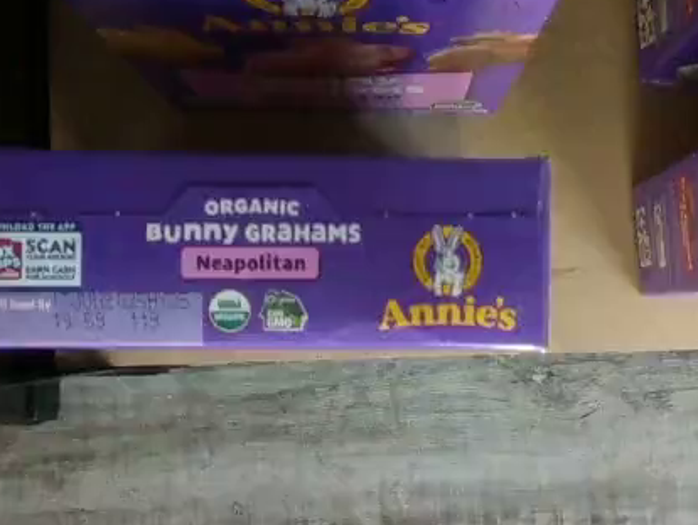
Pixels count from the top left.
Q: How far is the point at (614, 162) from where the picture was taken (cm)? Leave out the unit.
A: 43.2
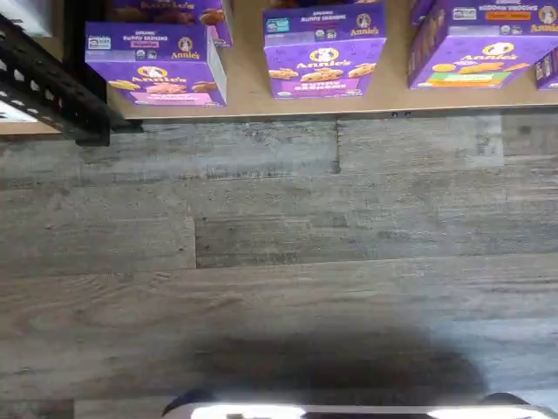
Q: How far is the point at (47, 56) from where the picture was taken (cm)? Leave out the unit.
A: 56.1
